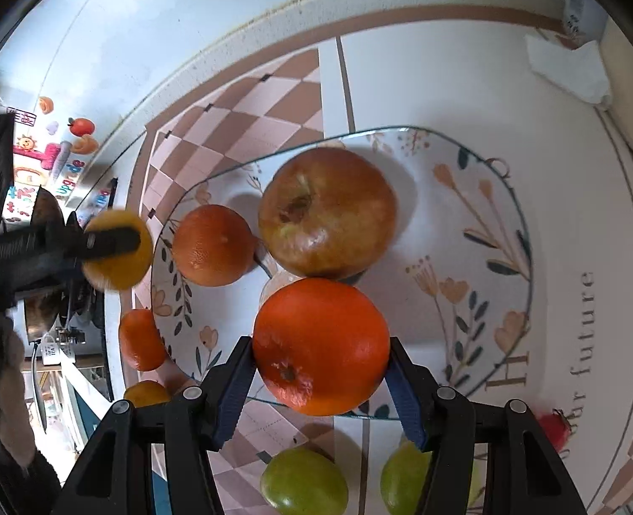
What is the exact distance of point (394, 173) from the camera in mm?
143

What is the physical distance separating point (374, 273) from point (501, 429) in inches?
4.25

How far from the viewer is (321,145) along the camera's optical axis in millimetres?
150

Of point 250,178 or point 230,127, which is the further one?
point 230,127

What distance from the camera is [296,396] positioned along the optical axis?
87mm

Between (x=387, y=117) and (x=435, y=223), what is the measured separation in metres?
0.09

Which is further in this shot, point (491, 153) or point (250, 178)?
point (250, 178)

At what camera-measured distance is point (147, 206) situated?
282 millimetres

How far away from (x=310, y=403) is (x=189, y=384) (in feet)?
0.61

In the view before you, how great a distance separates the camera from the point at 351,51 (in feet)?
0.61

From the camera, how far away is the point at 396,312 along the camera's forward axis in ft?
0.45

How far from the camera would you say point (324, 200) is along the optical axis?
10.3 centimetres

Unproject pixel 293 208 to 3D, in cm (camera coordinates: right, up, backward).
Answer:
(-1.0, 2.1, -10.9)

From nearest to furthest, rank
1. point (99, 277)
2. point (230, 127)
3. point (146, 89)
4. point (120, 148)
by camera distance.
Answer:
point (99, 277), point (230, 127), point (146, 89), point (120, 148)

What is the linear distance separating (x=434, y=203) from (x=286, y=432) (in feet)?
0.61

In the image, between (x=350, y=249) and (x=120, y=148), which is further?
(x=120, y=148)

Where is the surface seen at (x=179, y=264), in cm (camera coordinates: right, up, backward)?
(-8.5, -0.3, -14.6)

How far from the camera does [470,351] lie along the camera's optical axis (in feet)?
0.36

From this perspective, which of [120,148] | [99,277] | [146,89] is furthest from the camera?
[120,148]

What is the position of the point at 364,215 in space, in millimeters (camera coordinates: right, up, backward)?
(19, 17, -103)

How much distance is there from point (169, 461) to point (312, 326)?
2.52 inches

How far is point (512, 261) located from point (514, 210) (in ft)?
0.08

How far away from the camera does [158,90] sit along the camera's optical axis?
0.878ft
